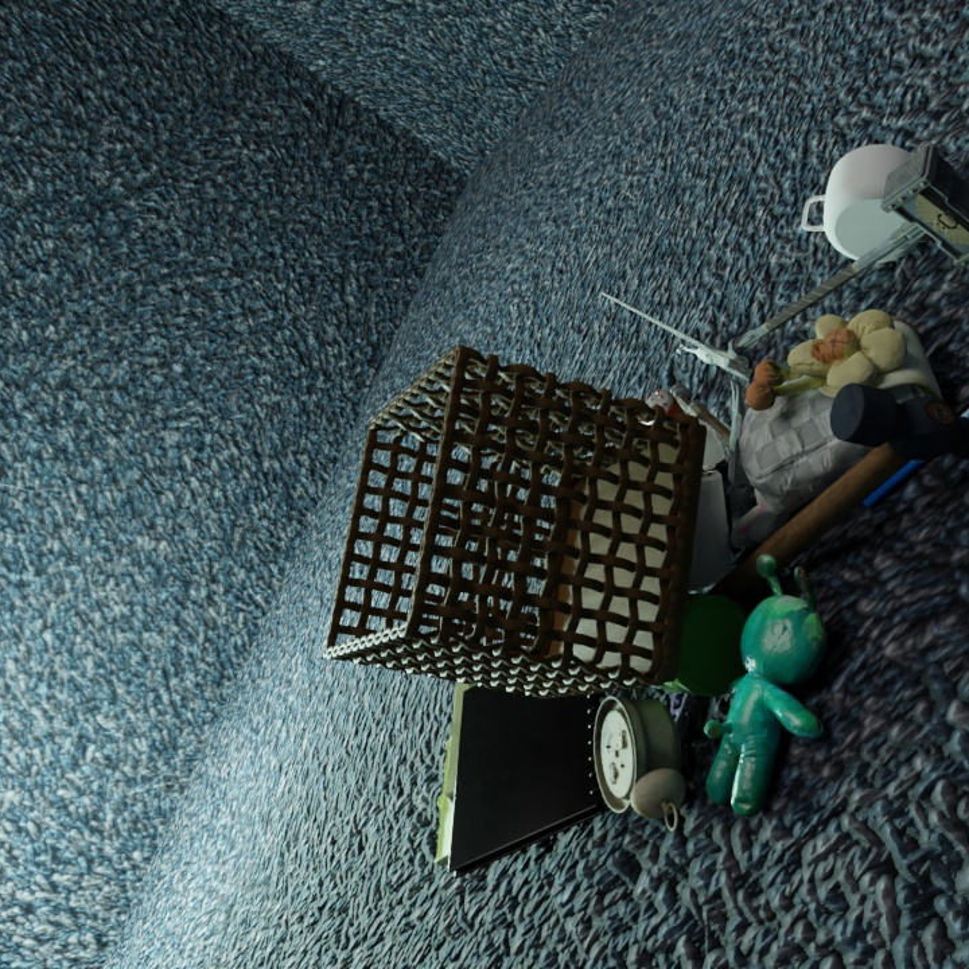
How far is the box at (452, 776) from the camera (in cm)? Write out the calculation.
Edges: (461, 683), (439, 865)
Actual size ≈ 20.2 cm
Size in the image = √((461 - 439)² + (865 - 683)²) = 183 px
Focal length ≈ 1230 px
Distance from the camera = focal length × actual size / size in the image = 1230 × 20.2 / 183 = 135.8 cm
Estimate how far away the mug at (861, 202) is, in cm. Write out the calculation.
Edges: (856, 148), (855, 260)
Actual size ≈ 10.4 cm
Size in the image = √((856 - 855)² + (260 - 148)²) = 112 px
Distance from the camera = focal length × actual size / size in the image = 1230 × 10.4 / 112 = 114.2 cm
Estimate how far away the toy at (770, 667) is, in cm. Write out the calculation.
Edges: (805, 577), (733, 811)
Actual size ≈ 18.3 cm
Size in the image = √((805 - 733)² + (811 - 577)²) = 245 px
Distance from the camera = focal length × actual size / size in the image = 1230 × 18.3 / 245 = 91.9 cm
